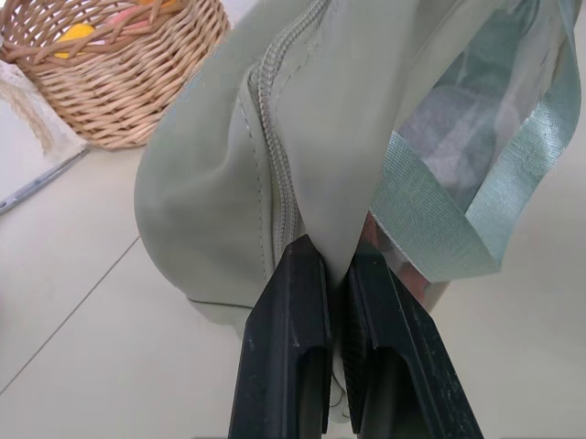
depth of the spot at pixel (108, 43)
Answer:
26.5 centimeters.
From this vantage point, how far off is the spot at pixel (157, 139)?
Answer:
10.4 centimeters.
Which is nearer in depth, the spot at pixel (35, 98) or the spot at pixel (309, 99)?
Answer:
The spot at pixel (309, 99).
Report the point-to-point distance between the spot at pixel (108, 43) and the spot at pixel (157, 139).
Answer:
21.6 centimeters.
Which is closest to the camera between the spot at pixel (70, 280) and the spot at pixel (407, 160)?
Answer:
The spot at pixel (407, 160).
From this vantage point, how far off is the spot at pixel (284, 214)?
Answer:
9.5 centimeters.
how far away is the spot at pixel (309, 99) from the spot at pixel (407, 160)
Answer:
3.4 centimeters.
